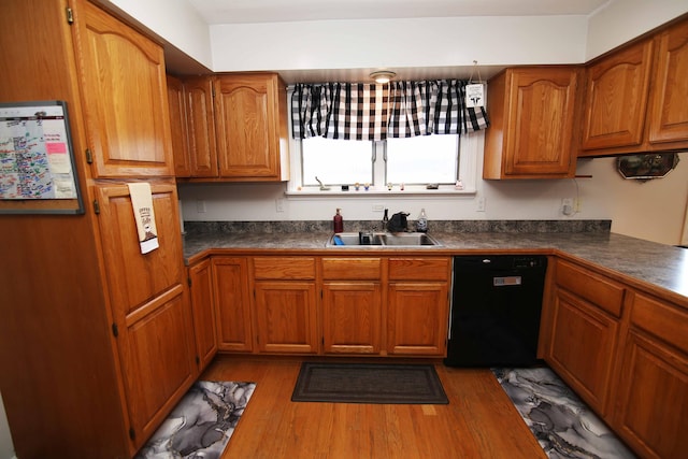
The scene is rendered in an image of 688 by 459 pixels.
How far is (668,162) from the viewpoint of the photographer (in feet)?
6.98

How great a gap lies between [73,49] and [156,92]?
487mm

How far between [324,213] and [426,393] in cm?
158

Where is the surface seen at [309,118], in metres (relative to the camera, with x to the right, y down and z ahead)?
(-0.29, -0.91, 2.58)

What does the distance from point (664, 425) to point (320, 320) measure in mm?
1801

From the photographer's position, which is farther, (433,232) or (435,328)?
(433,232)

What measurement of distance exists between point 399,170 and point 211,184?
166 cm

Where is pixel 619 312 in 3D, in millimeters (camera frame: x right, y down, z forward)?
(1386, 416, 1571)

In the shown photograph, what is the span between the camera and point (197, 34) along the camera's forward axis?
2.05 meters

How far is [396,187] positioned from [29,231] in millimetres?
2315

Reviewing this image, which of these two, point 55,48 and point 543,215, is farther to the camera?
point 543,215

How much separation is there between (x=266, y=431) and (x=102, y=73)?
1.91 metres

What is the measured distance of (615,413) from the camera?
1.60 meters

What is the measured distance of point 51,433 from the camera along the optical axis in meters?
1.46

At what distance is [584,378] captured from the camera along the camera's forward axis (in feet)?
5.97

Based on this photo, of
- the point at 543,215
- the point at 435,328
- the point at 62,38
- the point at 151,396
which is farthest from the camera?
the point at 543,215

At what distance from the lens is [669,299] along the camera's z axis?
52.0 inches

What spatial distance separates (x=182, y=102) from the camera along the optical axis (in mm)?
2283

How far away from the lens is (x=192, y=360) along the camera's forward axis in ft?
6.61

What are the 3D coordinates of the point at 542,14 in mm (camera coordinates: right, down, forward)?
(1349, -1463, 2127)

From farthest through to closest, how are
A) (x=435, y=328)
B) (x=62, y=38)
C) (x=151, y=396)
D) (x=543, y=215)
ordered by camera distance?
1. (x=543, y=215)
2. (x=435, y=328)
3. (x=151, y=396)
4. (x=62, y=38)

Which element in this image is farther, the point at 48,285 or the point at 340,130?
the point at 340,130

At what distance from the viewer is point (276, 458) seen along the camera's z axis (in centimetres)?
158
